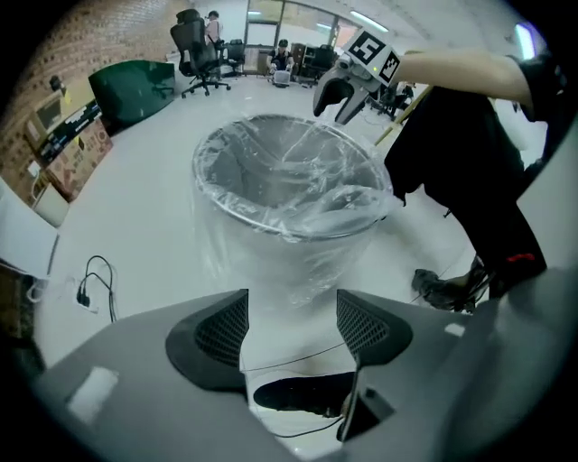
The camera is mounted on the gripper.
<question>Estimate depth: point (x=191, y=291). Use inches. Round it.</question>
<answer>12 in from the camera.</answer>
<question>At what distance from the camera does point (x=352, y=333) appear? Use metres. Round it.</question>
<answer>About 0.07 m.</answer>
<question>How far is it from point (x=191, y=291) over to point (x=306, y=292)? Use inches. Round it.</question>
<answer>approx 13 in</answer>
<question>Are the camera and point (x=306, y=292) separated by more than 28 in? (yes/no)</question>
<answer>No.</answer>
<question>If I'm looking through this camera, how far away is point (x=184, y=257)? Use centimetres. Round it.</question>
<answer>Close to 35 cm.</answer>
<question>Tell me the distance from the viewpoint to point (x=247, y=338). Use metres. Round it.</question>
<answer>It's roughly 0.29 m from the lens.</answer>
